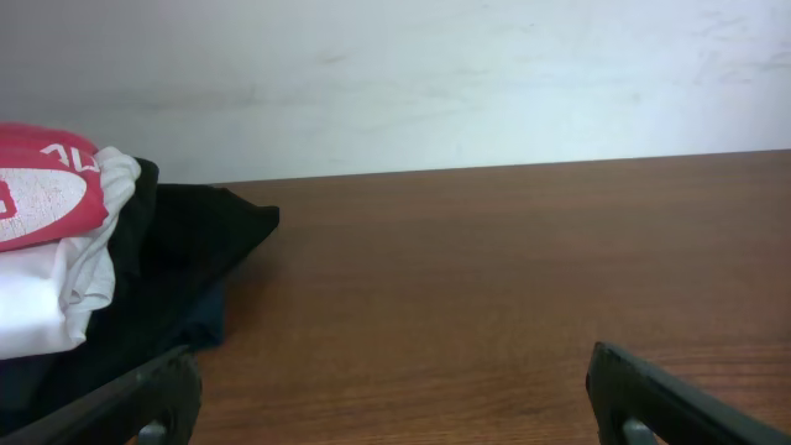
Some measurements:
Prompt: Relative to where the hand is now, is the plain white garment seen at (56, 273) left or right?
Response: left

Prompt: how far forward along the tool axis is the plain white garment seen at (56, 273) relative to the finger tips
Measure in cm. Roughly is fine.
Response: 13cm

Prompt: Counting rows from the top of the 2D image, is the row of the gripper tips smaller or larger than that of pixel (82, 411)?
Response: smaller

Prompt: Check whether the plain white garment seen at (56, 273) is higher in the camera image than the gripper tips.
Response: yes

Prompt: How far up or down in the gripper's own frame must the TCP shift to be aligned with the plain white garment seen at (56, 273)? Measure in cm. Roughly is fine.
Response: down by 6cm

